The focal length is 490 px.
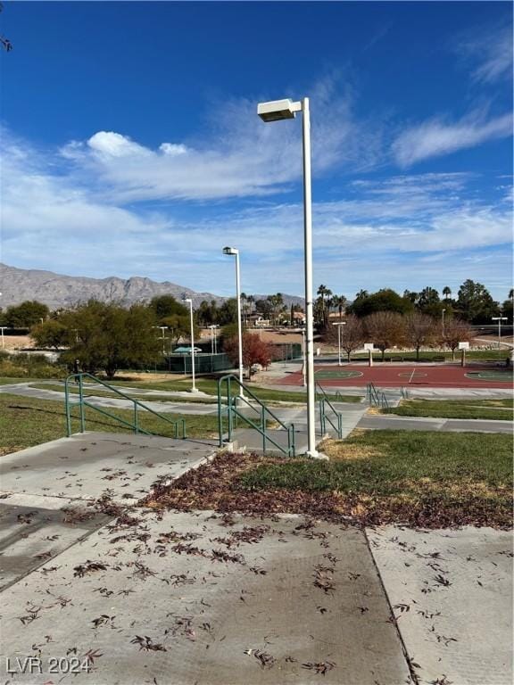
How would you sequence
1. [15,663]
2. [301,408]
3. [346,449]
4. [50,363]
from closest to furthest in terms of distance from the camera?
[15,663] → [346,449] → [301,408] → [50,363]

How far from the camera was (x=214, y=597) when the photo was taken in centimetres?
334

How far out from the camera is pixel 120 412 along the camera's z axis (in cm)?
1544

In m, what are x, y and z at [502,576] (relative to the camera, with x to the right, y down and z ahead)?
(1.88, 1.79, 3.74)

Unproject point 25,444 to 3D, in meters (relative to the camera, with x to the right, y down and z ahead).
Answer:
(-3.88, 1.71, 8.21)

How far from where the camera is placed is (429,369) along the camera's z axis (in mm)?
55750

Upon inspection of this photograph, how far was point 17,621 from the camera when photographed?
3029 mm

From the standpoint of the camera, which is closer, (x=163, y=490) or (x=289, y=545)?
(x=289, y=545)

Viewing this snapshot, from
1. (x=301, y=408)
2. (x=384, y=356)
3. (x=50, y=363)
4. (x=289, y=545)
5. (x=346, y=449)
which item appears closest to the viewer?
(x=289, y=545)

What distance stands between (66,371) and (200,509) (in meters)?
33.1

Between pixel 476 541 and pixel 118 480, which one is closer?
pixel 476 541

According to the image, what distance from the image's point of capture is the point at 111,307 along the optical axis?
145 feet

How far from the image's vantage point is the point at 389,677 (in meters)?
2.59

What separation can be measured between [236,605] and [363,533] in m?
1.59

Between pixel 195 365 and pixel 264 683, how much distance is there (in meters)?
48.7

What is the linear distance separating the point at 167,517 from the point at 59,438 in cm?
475

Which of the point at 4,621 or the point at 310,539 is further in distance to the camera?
the point at 310,539

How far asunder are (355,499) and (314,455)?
10.1ft

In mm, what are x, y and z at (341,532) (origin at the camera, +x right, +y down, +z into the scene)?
(763, 1724, 4430)

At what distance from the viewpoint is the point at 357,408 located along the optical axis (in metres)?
21.8

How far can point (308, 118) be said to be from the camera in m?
8.05

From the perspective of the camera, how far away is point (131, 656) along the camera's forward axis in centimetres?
273

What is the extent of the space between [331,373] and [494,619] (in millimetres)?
49705
